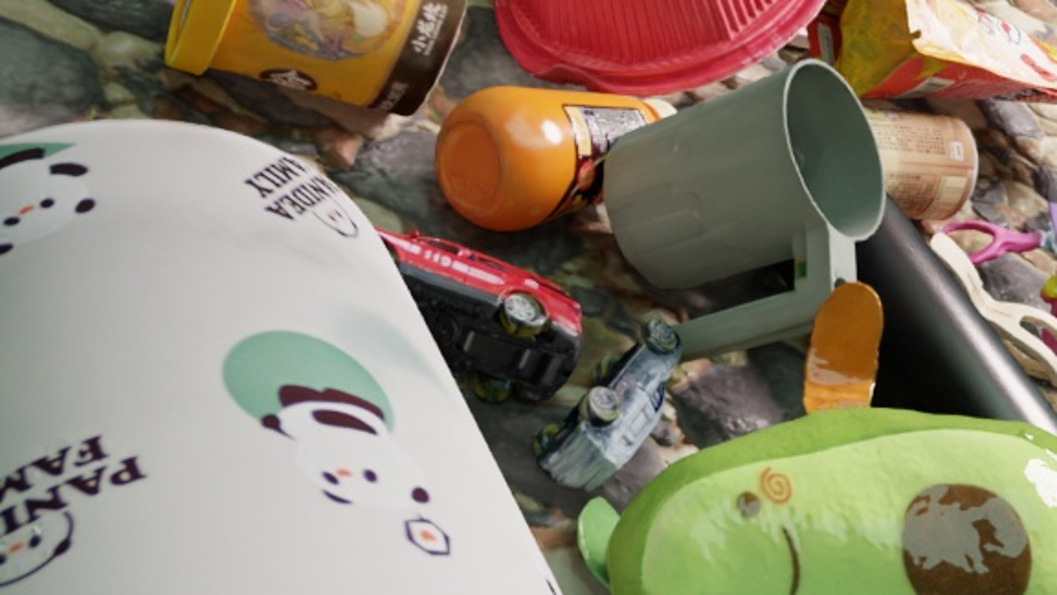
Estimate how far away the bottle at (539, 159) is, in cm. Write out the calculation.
Edge pixels: (464, 98), (672, 113)
Actual size ≈ 10.0 cm
Apparent size = sqrt((672 - 464)^2 + (113 - 98)^2) = 209 px
Focal length ≈ 1680 px
Depth = focal length * actual size / apparent size = 1680 * 10.0 / 209 = 80.4 cm
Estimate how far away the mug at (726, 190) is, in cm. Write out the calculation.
Edge pixels: (620, 252), (877, 144)
Actual size ≈ 12.5 cm
Apparent size = sqrt((877 - 620)^2 + (252 - 144)^2) = 279 px
Depth = focal length * actual size / apparent size = 1680 * 12.5 / 279 = 75.3 cm
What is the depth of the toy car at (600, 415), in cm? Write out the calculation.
Edge pixels: (680, 339), (549, 477)
Actual size ≈ 7.9 cm
Apparent size = sqrt((680 - 549)^2 + (477 - 339)^2) = 190 px
Depth = focal length * actual size / apparent size = 1680 * 7.9 / 190 = 69.9 cm
